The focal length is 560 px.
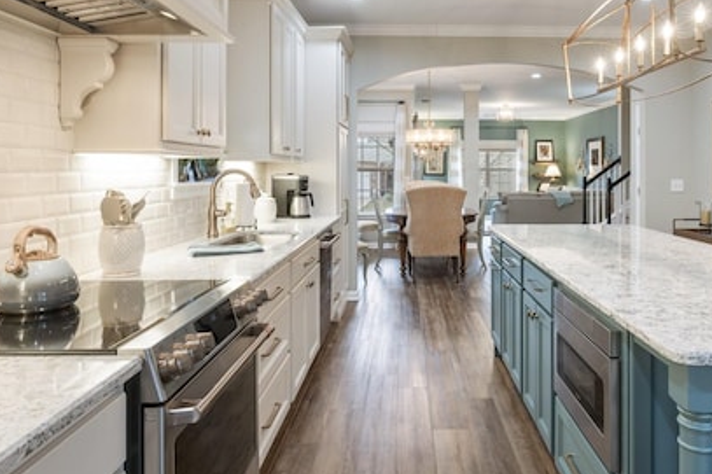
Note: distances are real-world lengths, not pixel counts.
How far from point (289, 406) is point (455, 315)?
93.2 inches

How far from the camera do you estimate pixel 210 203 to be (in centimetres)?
309

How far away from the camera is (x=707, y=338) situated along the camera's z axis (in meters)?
1.22

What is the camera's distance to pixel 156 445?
48.7 inches

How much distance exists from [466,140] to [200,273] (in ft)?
22.3

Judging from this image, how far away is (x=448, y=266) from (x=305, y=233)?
4064 millimetres

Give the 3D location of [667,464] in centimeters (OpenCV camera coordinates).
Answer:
(82, 60, 145)

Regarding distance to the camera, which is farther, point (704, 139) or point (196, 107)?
point (704, 139)

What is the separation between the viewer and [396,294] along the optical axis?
575 cm

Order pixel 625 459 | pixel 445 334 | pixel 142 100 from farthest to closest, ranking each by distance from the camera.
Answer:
pixel 445 334 > pixel 142 100 > pixel 625 459

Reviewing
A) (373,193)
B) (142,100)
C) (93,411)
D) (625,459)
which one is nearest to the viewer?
(93,411)

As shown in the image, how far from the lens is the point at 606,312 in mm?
1523

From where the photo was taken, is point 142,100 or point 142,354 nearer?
point 142,354

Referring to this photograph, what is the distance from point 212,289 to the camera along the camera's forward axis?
5.99 ft

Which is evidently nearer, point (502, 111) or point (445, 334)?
point (445, 334)

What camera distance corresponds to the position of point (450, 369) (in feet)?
11.7

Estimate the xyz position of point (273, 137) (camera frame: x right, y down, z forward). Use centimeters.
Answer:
(-51, -63, 354)

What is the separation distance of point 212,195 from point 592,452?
2.19 m

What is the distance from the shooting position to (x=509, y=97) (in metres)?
9.75

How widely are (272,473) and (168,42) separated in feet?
5.74

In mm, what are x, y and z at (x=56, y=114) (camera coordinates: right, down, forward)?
(-1016, -427, 1995)

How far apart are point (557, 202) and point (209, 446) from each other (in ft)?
27.4

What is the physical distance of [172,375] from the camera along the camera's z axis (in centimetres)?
127
